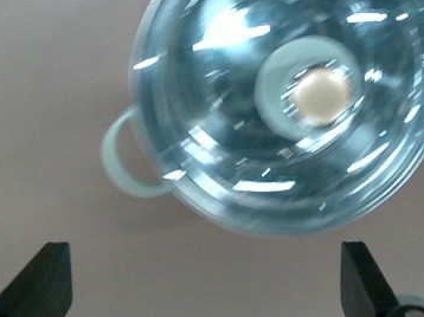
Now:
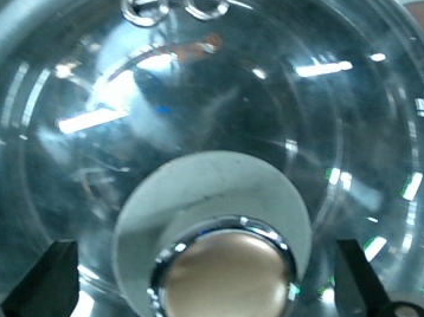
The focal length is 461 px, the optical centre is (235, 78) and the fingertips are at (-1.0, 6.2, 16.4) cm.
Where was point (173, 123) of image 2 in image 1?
[291, 23]
